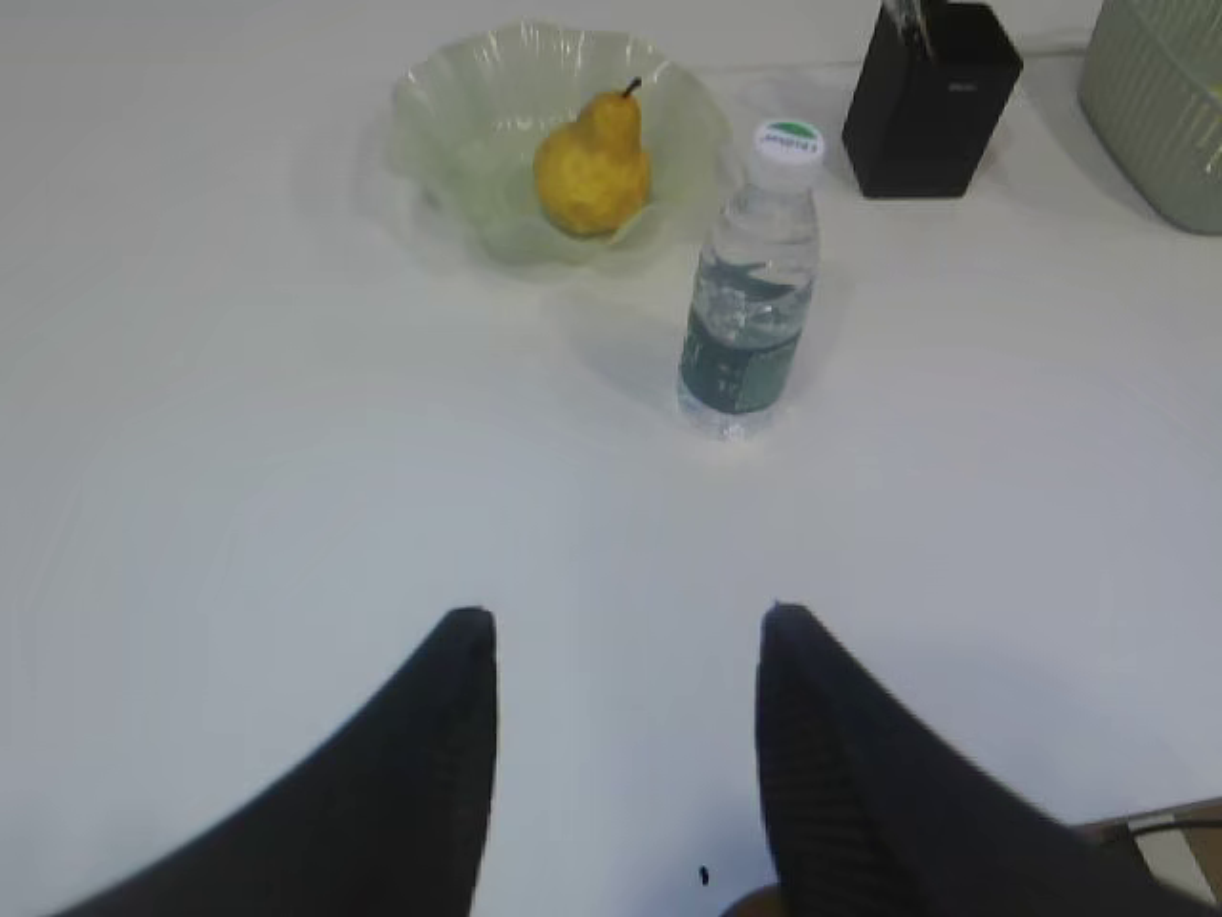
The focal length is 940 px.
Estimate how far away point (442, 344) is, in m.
0.536
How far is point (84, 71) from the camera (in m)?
0.658
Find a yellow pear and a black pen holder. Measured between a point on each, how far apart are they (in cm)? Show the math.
Yellow pear: at (594, 167), depth ≈ 55.2 cm
Black pen holder: at (930, 100), depth ≈ 57.8 cm
Gap across the image ≈ 21.0 cm
Depth gap = 57.8 − 55.2 = 2.6 cm
Total distance = √(gap across the image² + depth gap²) = √(21.0² + 2.6²) = 21.2 cm
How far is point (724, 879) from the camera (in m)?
0.381
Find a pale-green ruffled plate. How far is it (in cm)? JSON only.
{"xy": [443, 100], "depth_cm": 60.2}
